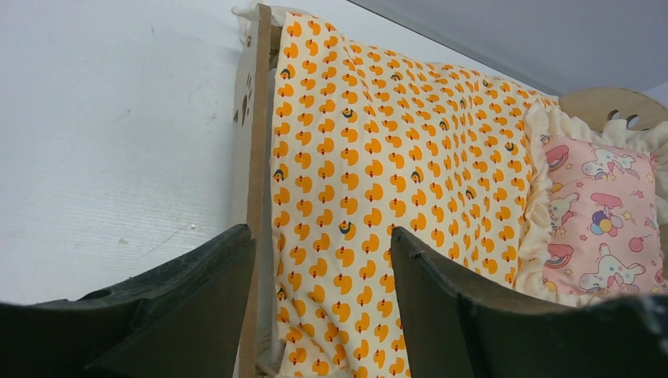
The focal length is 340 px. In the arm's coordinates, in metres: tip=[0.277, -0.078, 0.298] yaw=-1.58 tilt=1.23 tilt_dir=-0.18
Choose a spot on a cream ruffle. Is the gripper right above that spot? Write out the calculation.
Cream ruffle: at (546, 121)
Spot straight below the gripper: (225, 273)
Error right in the image ≈ 0.338 m
Error up in the image ≈ 0.183 m
Image right, in the arm's axes = (cos(yaw), sin(yaw)) = (cos(-1.58), sin(-1.58)) = (-0.009, -1.000)
Image up, in the arm's axes = (-sin(yaw), cos(yaw)) = (1.000, -0.009)
Move = error right × image right + error up × image up = 0.338 × (-0.009, -1.000) + 0.183 × (1.000, -0.009) = (0.180, -0.340) m
New position = tip + move = (0.277, -0.078) + (0.180, -0.340) = (0.457, -0.418) m
Distance to move = √(0.180² + (-0.340)²) = 0.385 m
Lined up (within 0.02 m)? 0.385 ≥ 0.02, so no
